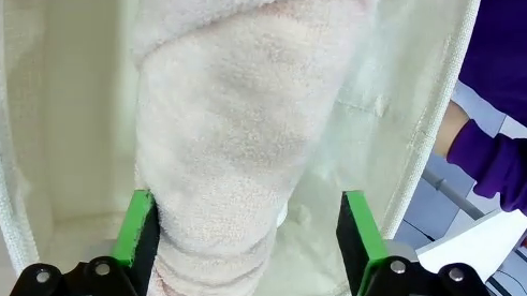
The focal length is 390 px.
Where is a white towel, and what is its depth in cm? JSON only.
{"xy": [258, 1], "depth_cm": 9.5}
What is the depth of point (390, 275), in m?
0.095
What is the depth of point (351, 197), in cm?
13.3
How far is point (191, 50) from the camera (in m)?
0.107
